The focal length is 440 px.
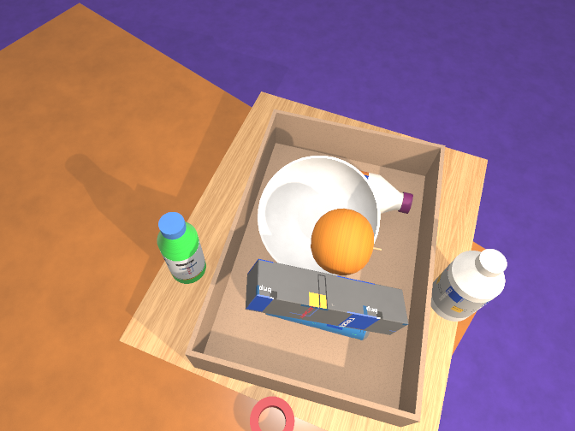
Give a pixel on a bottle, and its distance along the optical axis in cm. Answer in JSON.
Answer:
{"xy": [180, 248], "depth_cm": 51.6}

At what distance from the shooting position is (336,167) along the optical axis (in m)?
0.587

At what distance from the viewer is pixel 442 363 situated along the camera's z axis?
56.2cm

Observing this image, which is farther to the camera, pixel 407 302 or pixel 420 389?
pixel 407 302

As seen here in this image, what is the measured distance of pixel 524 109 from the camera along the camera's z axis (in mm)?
1873

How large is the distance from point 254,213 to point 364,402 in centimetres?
30.8

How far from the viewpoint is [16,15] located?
204.8 cm

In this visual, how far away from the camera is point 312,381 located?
21.26 inches

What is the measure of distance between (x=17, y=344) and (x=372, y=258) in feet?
1.596

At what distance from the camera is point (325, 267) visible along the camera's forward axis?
0.523 metres

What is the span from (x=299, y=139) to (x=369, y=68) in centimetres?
140.8

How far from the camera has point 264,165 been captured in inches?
26.50

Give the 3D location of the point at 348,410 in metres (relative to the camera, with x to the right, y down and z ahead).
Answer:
(0.072, 0.229, 0.514)

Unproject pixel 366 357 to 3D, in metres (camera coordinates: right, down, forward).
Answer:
(0.101, 0.181, 0.558)

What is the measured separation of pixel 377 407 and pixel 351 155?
1.267 ft

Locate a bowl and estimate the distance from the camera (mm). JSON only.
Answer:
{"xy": [307, 202], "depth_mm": 622}

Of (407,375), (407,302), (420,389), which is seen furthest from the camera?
(407,302)

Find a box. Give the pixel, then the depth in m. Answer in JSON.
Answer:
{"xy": [324, 298], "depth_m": 0.470}

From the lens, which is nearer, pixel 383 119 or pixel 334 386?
pixel 334 386

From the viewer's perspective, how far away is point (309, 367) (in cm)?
54.8
